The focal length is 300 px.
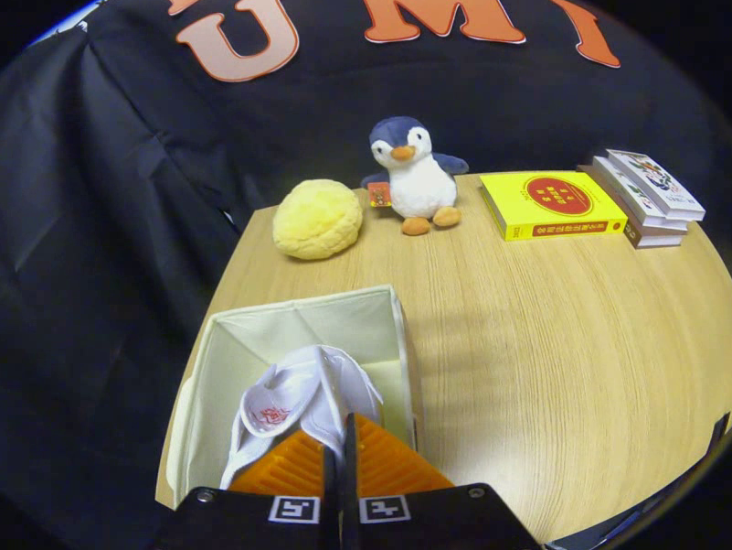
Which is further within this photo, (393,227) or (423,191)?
(393,227)

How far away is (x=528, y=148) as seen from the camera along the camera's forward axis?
0.590 meters

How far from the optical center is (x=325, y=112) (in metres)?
0.622

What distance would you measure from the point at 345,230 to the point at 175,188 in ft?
2.080

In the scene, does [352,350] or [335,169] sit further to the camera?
[335,169]

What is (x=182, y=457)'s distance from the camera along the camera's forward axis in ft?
0.568

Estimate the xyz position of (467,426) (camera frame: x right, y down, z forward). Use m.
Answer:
(0.118, 0.190, 0.282)

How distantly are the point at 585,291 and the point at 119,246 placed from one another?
1.077 metres

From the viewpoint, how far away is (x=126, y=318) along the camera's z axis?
64.1 centimetres

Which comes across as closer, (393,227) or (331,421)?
(331,421)

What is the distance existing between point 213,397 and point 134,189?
792mm

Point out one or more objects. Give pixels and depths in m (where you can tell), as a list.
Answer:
- white shoe [302, 397]
- open storage box [219, 347]: 0.261 m

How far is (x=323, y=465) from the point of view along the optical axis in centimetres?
9.0

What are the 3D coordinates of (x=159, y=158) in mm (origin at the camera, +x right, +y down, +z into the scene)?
(-591, -410, 666)

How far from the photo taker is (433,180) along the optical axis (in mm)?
463

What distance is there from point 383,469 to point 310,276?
44.9 centimetres

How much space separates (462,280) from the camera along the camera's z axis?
1.397 feet

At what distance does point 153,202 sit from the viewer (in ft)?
2.267
